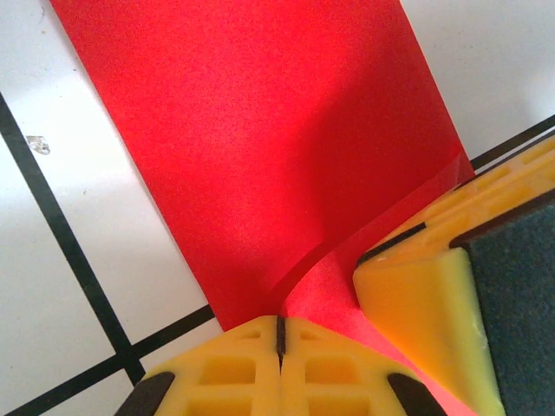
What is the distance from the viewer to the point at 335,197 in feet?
0.337

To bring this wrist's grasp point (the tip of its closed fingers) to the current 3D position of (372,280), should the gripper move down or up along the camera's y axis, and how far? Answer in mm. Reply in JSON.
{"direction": "up", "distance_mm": 17}

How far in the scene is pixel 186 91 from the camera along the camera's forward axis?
3.62 inches

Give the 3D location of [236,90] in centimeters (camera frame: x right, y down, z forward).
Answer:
(-1.1, -3.3, 9.6)

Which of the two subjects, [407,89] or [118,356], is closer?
[118,356]

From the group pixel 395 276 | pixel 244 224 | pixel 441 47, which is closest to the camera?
pixel 395 276

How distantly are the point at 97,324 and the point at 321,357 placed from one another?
55 millimetres

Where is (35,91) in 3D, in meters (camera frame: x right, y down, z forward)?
(-0.058, -0.029, 0.082)

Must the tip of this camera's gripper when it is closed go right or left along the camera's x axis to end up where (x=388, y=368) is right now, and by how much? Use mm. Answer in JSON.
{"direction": "right", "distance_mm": 20}

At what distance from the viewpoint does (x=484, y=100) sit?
0.400ft

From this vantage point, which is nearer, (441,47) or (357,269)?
(357,269)

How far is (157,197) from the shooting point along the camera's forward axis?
3.48 inches

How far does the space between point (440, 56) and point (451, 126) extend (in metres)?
0.025

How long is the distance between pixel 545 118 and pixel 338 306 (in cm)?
11.1

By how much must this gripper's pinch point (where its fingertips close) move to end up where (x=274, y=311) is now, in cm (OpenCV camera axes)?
(-0.2, -0.6, 0.1)

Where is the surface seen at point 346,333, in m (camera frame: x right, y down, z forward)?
(0.020, 0.036, 0.099)

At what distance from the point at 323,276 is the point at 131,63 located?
77 mm

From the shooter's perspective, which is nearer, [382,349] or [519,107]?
[382,349]

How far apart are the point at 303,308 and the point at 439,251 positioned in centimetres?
4.5

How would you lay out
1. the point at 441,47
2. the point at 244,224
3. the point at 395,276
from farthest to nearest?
1. the point at 441,47
2. the point at 244,224
3. the point at 395,276

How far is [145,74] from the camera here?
8.9 cm

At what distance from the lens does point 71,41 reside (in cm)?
8.4

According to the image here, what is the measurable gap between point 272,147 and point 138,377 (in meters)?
0.070

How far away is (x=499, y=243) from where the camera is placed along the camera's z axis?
5.4 cm

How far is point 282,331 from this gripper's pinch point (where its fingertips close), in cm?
1.5

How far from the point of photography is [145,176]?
3.46 inches

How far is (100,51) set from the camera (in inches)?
3.39
